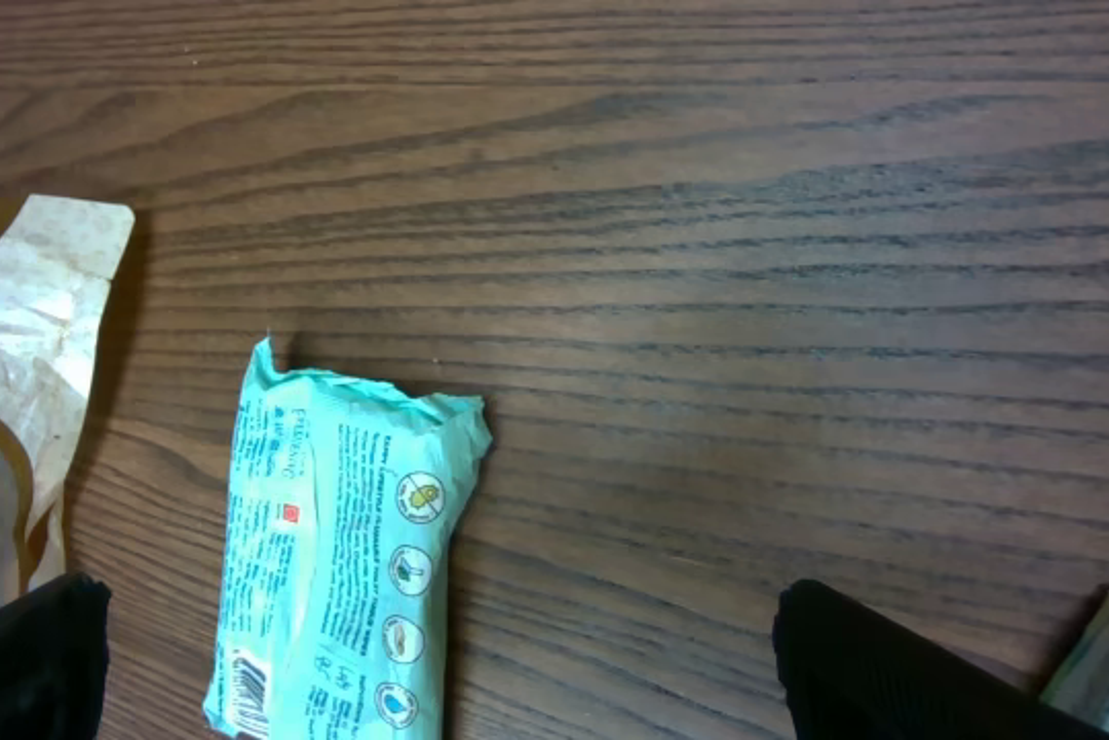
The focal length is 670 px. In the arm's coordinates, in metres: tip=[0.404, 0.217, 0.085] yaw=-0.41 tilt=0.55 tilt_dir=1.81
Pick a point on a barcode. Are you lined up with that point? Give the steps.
Barcode: at (247, 691)
Where the gripper would land: (576, 497)
Offset right in the image ~ -0.092 m
Offset up in the image ~ -0.060 m
Image right, in the arm's axes = (cos(yaw), sin(yaw)) = (cos(-0.41), sin(-0.41)) = (0.917, -0.399)
Image up, in the arm's axes = (-sin(yaw), cos(yaw)) = (0.399, 0.917)
Move = offset right * image right + offset up * image up = -0.092 * (0.917, -0.399) + (-0.060) * (0.399, 0.917) = (-0.108, -0.018) m
Goal = tip + move = (0.404, 0.217) + (-0.108, -0.018) = (0.296, 0.199) m
Distance to move = sqrt((-0.108)**2 + (-0.018)**2) = 0.109 m
Lined up (within 0.02 m)? 0.109 >= 0.02, so no
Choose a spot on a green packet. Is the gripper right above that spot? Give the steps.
Green packet: at (356, 455)
Where the gripper would land: (576, 497)
Offset right in the image ~ -0.053 m
Offset up in the image ~ 0.012 m
Image right, in the arm's axes = (cos(yaw), sin(yaw)) = (cos(-0.41), sin(-0.41)) = (0.917, -0.399)
Image up, in the arm's axes = (-sin(yaw), cos(yaw)) = (0.399, 0.917)
Move = offset right * image right + offset up * image up = -0.053 * (0.917, -0.399) + 0.012 * (0.399, 0.917) = (-0.044, 0.032) m
Goal = tip + move = (0.404, 0.217) + (-0.044, 0.032) = (0.360, 0.249) m
Distance to move = sqrt((-0.044)**2 + 0.032**2) = 0.054 m
Lined up (within 0.02 m)? 0.054 >= 0.02, so no
